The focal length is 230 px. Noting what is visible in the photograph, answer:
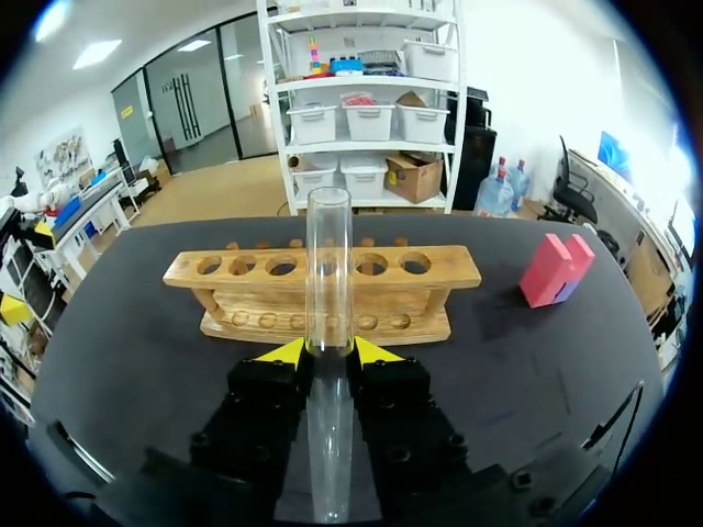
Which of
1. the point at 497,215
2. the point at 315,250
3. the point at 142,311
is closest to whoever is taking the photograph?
the point at 315,250

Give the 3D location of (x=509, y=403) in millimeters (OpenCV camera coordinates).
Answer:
(151, 131, 129)

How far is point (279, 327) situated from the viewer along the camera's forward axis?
0.645ft

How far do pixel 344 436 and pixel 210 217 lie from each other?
225.5 cm

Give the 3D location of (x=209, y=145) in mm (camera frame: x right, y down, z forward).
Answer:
(-2005, -1722, 2959)

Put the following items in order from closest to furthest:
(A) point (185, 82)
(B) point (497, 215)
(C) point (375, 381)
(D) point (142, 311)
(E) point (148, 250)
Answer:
1. (C) point (375, 381)
2. (D) point (142, 311)
3. (E) point (148, 250)
4. (B) point (497, 215)
5. (A) point (185, 82)

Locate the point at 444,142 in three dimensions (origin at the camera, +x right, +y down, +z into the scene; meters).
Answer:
(0.698, -0.734, 1.268)

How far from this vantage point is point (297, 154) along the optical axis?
4.507 feet

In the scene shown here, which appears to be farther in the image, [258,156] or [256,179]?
[258,156]

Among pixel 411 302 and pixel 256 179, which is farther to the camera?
pixel 256 179

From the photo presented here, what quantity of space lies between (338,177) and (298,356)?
1606 mm

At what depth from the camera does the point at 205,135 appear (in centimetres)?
283.5

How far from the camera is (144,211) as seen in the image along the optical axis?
2.31 metres

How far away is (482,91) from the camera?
1.18 m

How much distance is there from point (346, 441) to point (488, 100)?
2.02m

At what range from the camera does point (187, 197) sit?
238.2 cm

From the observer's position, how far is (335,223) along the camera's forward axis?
0.10 m

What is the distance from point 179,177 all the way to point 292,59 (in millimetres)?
2922

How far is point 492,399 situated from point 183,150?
4.30 meters

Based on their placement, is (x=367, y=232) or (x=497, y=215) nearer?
(x=367, y=232)

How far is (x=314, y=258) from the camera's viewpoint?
3.94 inches

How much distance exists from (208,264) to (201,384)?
11.6cm

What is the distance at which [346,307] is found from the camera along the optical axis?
0.10 meters
